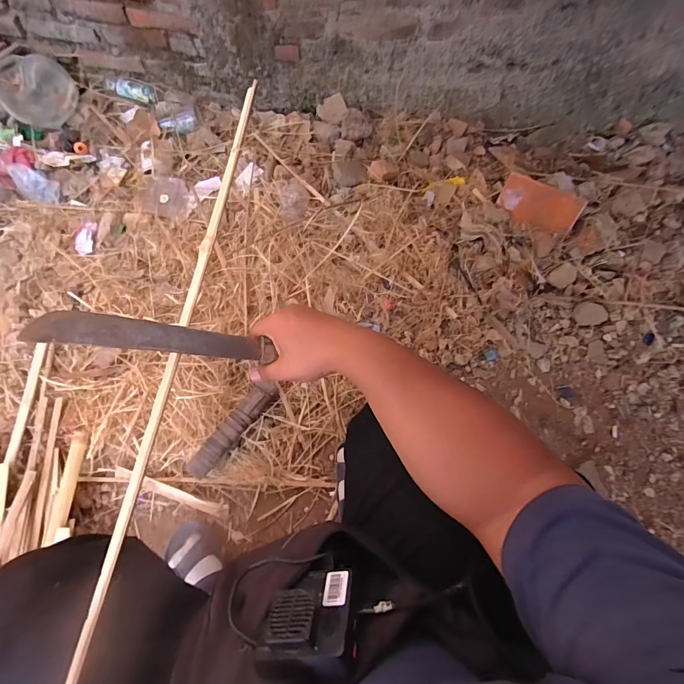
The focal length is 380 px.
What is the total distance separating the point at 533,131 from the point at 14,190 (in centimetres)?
154.0

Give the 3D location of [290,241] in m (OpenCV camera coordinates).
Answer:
(-0.128, -0.251, 0.959)

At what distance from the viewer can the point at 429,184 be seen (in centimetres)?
109.6

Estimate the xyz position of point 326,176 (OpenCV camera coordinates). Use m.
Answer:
(-0.043, -0.457, 1.057)

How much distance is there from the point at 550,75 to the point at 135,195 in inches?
48.27

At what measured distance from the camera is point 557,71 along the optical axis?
1079 millimetres

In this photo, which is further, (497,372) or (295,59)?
(295,59)

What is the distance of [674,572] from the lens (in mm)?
234

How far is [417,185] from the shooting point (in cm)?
110.3

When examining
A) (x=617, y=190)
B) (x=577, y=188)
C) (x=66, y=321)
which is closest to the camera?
(x=66, y=321)

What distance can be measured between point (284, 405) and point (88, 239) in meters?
0.679

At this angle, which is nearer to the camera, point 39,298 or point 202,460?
point 202,460

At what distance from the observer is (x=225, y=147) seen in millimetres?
1140

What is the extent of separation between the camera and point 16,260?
3.212 ft

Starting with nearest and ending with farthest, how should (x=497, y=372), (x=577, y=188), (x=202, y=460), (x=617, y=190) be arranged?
1. (x=202, y=460)
2. (x=497, y=372)
3. (x=577, y=188)
4. (x=617, y=190)

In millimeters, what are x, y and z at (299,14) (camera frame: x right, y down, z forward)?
(-113, -867, 1013)

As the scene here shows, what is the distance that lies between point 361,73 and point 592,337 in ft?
3.166

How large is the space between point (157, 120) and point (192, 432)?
3.166 ft

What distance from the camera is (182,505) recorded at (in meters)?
0.779

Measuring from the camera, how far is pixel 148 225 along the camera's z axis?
98.9 cm

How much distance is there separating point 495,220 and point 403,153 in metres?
0.349

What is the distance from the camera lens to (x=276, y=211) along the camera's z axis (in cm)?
100.5

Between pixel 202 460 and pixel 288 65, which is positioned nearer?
pixel 202 460
